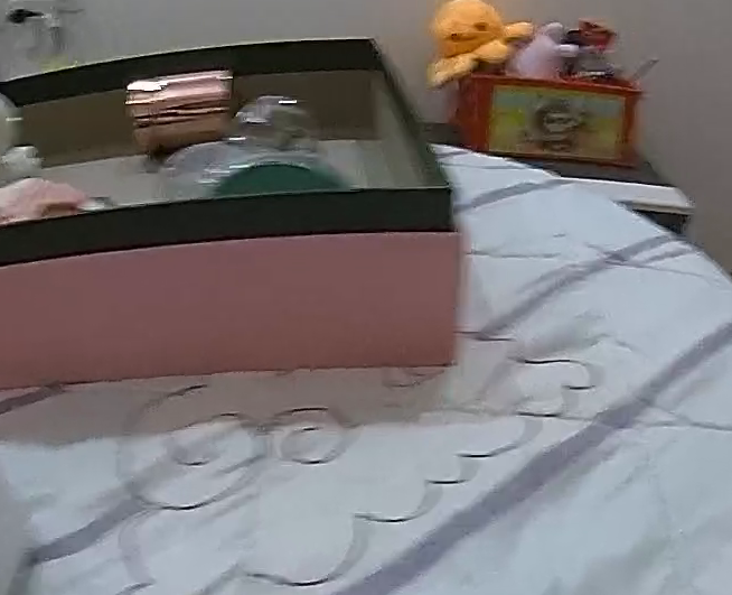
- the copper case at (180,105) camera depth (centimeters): 34.1
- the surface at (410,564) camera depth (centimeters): 14.6
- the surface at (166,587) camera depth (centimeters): 13.9
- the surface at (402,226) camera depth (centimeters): 18.8
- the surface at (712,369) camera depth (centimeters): 21.0
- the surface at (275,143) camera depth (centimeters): 25.2
